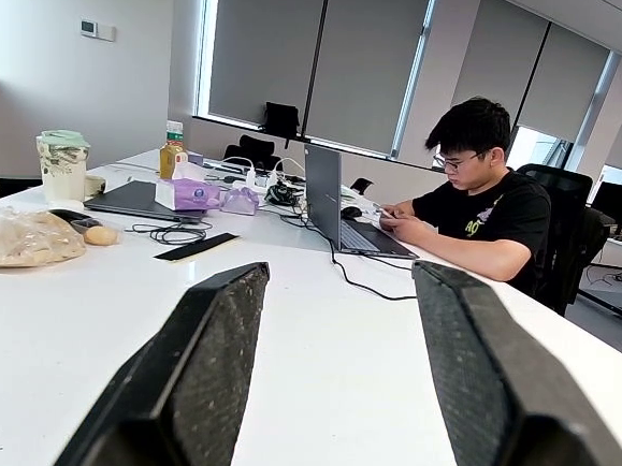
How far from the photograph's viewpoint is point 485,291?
0.229 feet

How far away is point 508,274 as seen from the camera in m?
0.806

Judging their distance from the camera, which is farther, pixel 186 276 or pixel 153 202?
pixel 153 202

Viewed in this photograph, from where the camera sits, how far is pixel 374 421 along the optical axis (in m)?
0.310

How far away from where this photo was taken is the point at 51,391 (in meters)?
0.285

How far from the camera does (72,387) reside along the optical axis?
0.962ft

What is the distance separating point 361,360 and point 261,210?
0.723m

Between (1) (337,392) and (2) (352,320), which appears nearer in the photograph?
(1) (337,392)

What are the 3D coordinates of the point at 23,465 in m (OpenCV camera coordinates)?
(-0.195, 0.158, 0.222)

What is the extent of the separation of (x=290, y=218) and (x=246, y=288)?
37.01 inches

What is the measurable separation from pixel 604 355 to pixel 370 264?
0.462 m

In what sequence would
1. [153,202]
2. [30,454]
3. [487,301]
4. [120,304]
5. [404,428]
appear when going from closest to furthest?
1. [487,301]
2. [30,454]
3. [404,428]
4. [120,304]
5. [153,202]

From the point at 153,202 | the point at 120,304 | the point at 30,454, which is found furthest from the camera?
the point at 153,202

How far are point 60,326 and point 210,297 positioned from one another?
397mm

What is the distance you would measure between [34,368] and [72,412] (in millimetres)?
72

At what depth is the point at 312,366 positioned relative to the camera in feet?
1.222

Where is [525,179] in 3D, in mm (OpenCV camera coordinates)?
(645, -160, 950)

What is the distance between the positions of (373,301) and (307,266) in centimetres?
16.2

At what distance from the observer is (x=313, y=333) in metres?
0.438

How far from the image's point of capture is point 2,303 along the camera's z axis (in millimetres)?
388

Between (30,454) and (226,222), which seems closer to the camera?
(30,454)

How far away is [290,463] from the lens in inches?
10.04

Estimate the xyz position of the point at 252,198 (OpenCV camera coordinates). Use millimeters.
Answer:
(-172, -103, 996)
